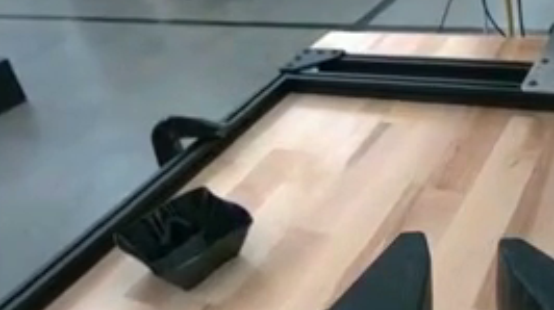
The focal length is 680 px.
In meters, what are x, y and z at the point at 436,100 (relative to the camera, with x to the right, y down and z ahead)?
(0.171, -0.058, 0.705)

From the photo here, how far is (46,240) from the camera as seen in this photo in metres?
2.327

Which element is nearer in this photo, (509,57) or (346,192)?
(346,192)

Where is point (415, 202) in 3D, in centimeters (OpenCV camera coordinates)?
(11.8, 4.1, 56.4)

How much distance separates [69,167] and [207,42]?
112.8 cm

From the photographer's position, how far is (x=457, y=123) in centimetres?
65.7

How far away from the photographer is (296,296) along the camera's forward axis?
502 mm

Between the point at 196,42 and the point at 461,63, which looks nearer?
the point at 461,63

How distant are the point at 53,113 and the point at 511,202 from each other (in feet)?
9.575

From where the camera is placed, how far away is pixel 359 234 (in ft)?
1.795

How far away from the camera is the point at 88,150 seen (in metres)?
2.802

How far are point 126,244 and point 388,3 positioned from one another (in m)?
3.162

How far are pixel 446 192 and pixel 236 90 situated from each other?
247.4 centimetres

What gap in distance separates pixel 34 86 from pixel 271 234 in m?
3.184

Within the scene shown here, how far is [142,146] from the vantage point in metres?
2.733

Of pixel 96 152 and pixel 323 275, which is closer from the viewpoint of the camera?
pixel 323 275

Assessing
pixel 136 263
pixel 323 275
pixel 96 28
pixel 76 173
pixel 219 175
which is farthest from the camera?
pixel 96 28

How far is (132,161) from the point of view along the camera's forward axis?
2.653 meters

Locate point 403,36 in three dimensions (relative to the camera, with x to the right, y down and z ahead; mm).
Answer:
(166, -156, 871)

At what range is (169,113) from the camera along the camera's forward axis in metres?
2.943

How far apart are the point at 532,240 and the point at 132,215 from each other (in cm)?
34.7

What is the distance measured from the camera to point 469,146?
0.618 m

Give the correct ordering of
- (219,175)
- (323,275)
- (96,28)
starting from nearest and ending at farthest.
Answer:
(323,275) → (219,175) → (96,28)
